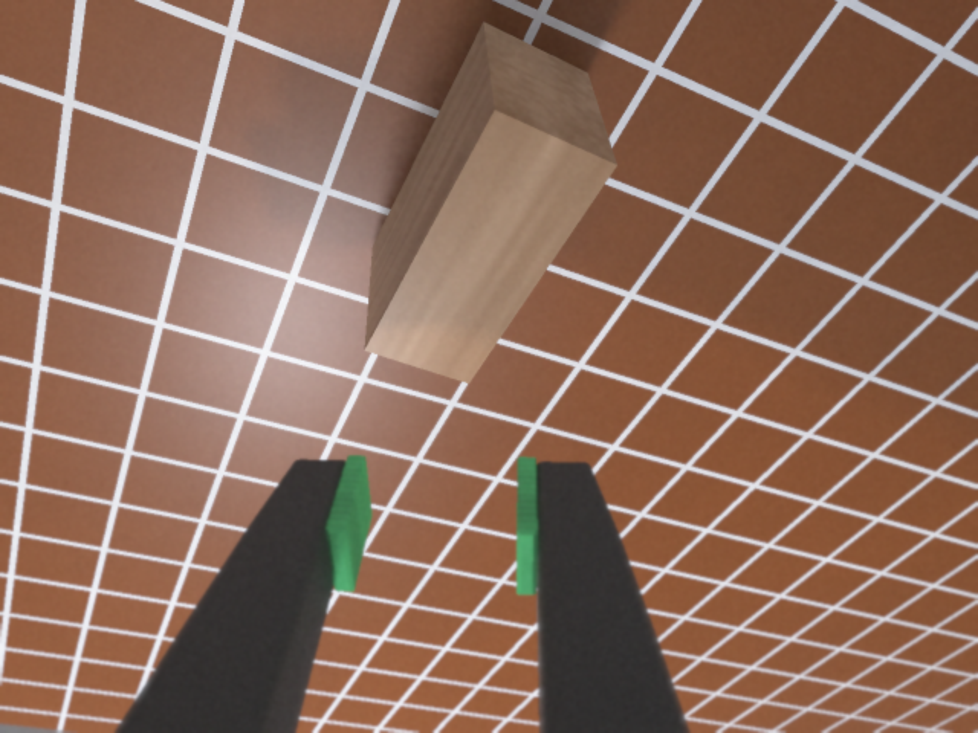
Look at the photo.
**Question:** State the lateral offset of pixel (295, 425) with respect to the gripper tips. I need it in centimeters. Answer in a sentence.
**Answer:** The left/right displacement of pixel (295, 425) relative to the tool tip is 5.0 centimeters left.

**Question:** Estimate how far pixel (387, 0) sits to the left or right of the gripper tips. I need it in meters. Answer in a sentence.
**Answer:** I need to move sideways to line up with pixel (387, 0), and the move is 0.015 meters left.

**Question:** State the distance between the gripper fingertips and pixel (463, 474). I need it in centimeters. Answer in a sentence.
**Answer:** The distance separating pixel (463, 474) from the fingertips is 13.7 centimeters.

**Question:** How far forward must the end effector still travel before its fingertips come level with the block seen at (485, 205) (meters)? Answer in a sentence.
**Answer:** To be level with the block seen at (485, 205), the gripper must still advance 0.049 meters.

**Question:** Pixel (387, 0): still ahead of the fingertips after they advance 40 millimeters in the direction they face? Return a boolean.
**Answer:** true

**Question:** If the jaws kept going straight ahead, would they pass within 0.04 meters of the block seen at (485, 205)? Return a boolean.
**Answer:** true

